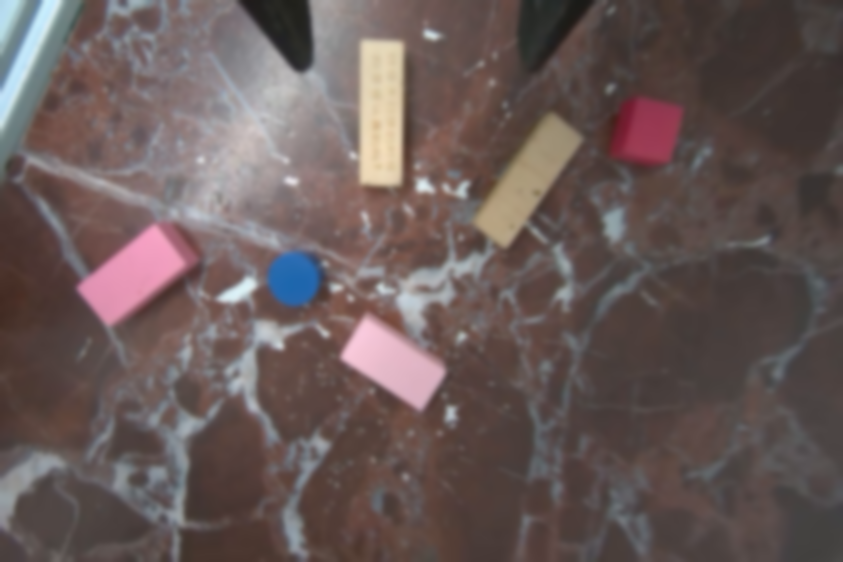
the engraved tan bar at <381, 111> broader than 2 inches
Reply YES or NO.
NO.
